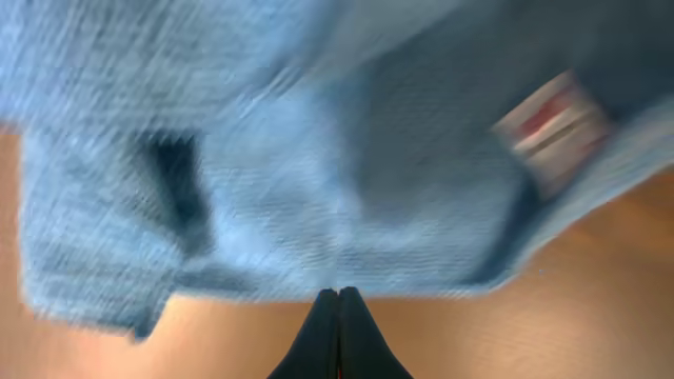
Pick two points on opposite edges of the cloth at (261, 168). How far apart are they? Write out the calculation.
Real span ≈ 21.7 cm
Opposite edges: (23, 168), (661, 168)
Apparent span = 661 - 23 = 638 px
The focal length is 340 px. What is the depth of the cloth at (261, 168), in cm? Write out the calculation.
Depth = focal length · real span / apparent span = 340 · 21.7 / 638 = 11.6 cm
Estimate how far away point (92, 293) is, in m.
0.13
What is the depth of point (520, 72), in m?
0.11
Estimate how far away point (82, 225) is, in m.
0.11
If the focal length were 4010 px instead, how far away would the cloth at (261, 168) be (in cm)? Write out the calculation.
Depth = focal length · real span / apparent span = 4010 · 21.7 / 638 = 136.4 cm
